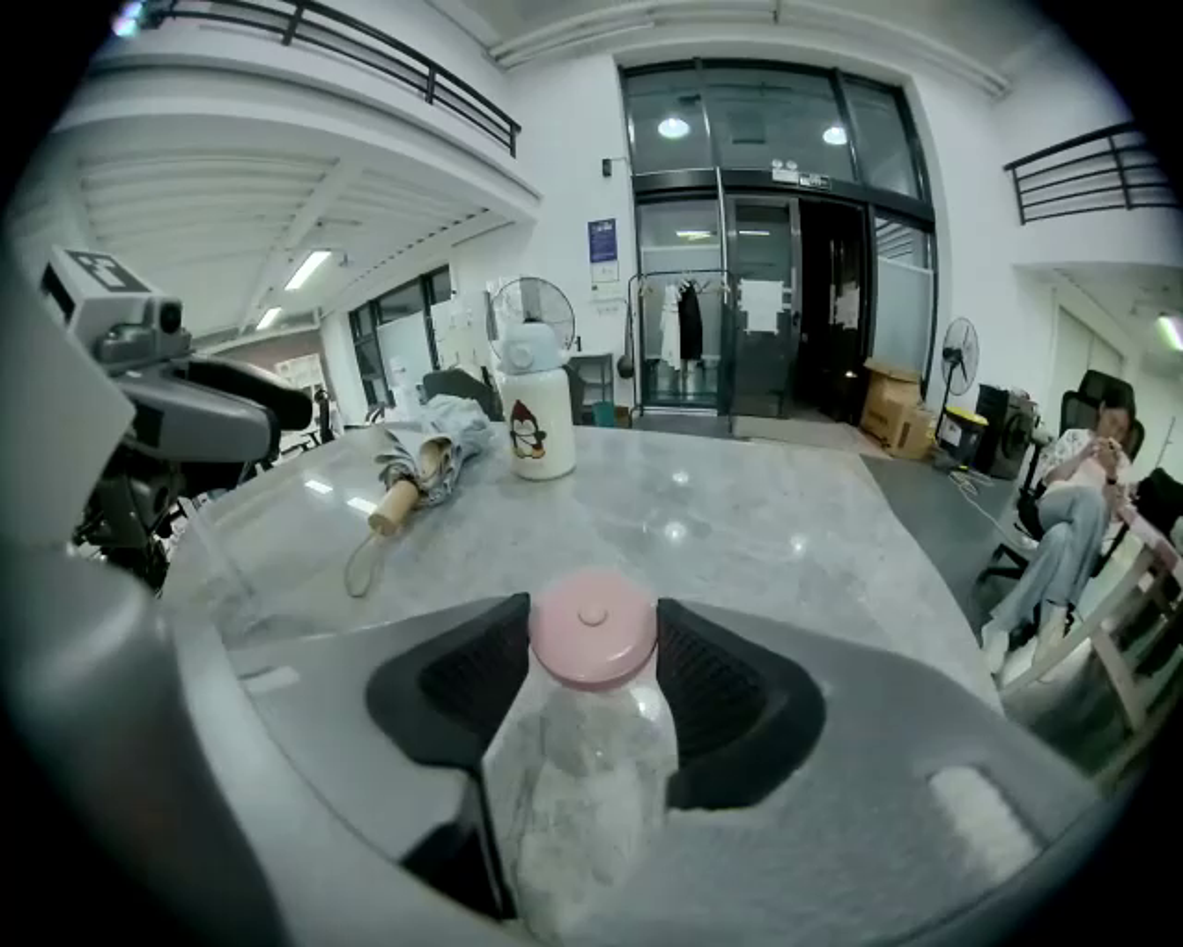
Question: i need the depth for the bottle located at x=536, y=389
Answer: 30 cm.

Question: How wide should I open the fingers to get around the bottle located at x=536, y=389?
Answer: 8 cm.

